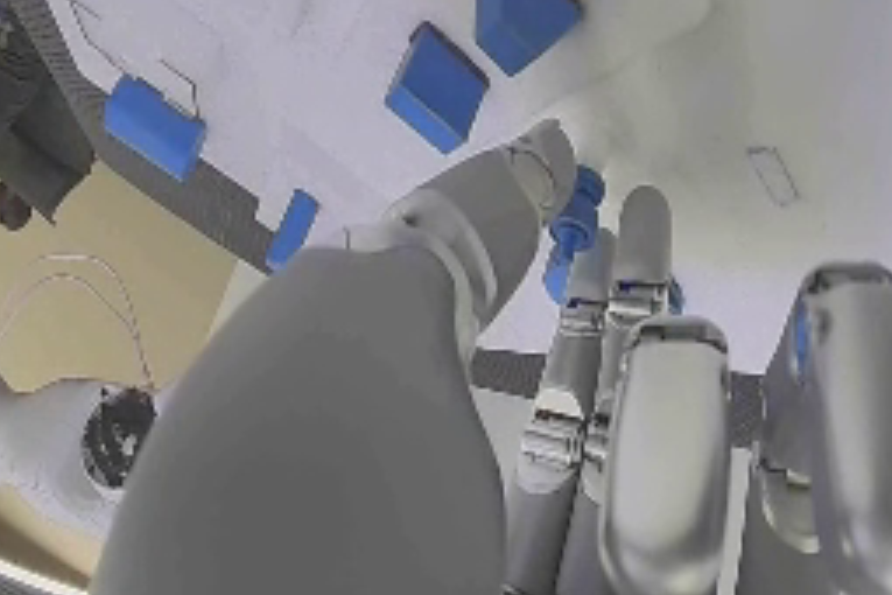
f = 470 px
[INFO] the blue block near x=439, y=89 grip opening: 2.0 centimeters
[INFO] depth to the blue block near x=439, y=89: 11.0 centimeters
